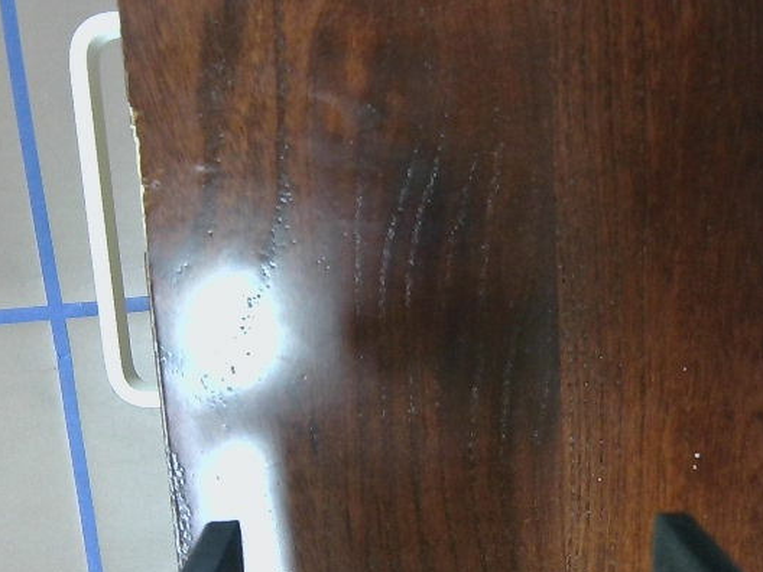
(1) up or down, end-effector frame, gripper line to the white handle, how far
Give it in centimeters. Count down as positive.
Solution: -15.1
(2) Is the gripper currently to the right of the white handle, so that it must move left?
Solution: Yep.
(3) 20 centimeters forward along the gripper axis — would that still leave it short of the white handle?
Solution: Nope.
